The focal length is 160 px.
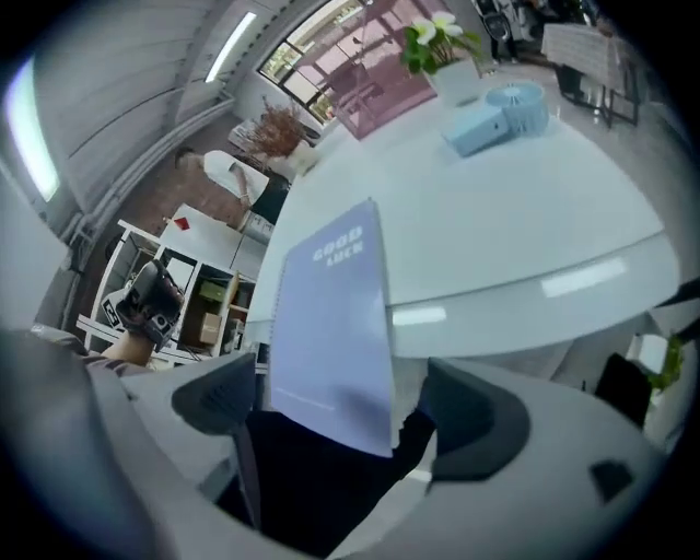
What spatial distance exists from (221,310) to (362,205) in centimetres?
205.3

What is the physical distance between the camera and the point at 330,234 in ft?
0.74

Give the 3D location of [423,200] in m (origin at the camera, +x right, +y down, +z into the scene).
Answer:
(0.081, -0.077, 0.144)

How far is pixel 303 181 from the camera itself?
476 millimetres

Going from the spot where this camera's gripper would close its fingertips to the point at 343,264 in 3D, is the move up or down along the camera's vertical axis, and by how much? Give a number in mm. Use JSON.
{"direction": "up", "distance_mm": 69}

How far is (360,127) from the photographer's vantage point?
0.27 meters

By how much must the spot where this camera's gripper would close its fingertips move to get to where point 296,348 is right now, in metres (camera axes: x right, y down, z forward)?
(-0.046, 0.030, 0.078)

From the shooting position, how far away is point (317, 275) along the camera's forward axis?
0.688 ft

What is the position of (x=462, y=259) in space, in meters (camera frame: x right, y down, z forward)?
(0.086, -0.014, 0.103)

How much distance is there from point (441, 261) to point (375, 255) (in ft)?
0.20

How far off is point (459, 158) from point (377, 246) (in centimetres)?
13.3

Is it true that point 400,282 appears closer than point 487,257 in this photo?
No

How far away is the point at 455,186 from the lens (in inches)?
4.87

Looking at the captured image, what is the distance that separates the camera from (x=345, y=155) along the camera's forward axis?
33.1cm

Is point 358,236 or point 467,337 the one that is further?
point 358,236

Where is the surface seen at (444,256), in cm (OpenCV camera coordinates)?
(7.8, -1.7, 11.3)

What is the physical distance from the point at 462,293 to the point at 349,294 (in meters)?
0.10

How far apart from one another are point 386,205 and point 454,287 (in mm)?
121

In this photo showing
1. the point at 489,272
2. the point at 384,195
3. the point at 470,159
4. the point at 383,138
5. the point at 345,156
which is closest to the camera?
the point at 489,272

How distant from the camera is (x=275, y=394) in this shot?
182mm

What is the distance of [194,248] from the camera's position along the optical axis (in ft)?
4.68

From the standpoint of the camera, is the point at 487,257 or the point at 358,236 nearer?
the point at 487,257

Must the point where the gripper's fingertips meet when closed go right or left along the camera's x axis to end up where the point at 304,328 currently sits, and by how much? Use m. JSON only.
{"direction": "left", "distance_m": 0.037}

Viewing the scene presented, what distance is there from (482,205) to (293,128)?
518mm

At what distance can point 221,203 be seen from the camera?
2.29m

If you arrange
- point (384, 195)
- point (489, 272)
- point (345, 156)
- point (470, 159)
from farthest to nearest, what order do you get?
point (345, 156) → point (384, 195) → point (470, 159) → point (489, 272)

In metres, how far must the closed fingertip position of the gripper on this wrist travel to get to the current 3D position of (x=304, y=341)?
0.08
